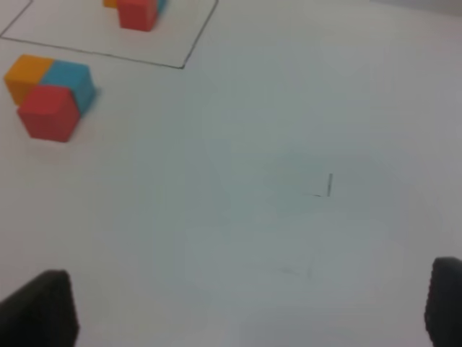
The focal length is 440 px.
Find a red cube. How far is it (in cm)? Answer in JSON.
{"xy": [48, 113], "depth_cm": 44.7}
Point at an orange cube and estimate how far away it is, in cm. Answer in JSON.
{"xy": [26, 72], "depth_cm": 47.4}
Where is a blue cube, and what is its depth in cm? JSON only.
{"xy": [71, 75], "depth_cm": 48.1}
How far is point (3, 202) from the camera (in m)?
0.425
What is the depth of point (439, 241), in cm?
41.5
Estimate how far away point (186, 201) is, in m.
0.435
